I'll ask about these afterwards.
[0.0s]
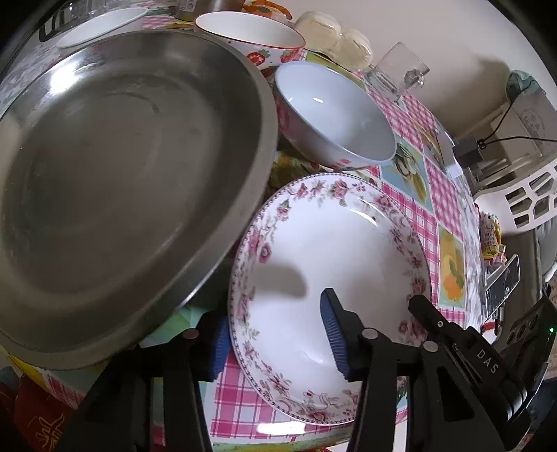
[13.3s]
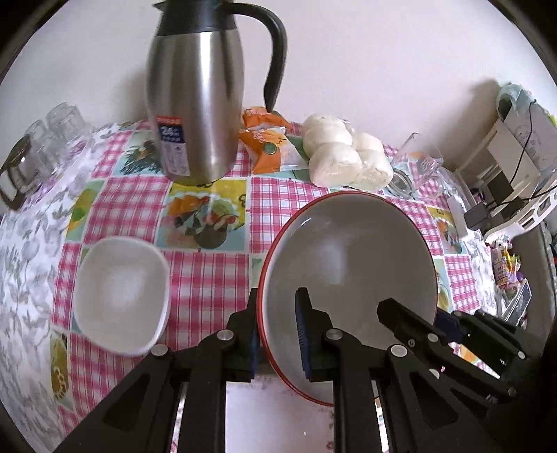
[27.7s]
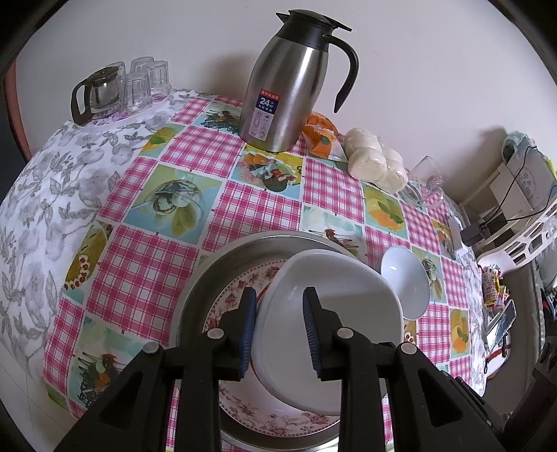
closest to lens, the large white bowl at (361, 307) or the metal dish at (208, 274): the large white bowl
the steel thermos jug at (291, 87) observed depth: 27.4 cm
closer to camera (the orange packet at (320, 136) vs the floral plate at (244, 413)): the floral plate
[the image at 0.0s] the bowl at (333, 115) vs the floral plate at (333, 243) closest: the floral plate
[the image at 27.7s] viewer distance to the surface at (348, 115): 47.8 cm
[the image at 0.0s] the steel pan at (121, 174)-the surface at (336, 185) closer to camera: the steel pan at (121, 174)
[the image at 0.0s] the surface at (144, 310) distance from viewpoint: 5.6 cm
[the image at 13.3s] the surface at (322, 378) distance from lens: 6.5 cm
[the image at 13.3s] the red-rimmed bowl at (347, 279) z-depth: 14.5 cm
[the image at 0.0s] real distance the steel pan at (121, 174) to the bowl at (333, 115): 18.8 cm
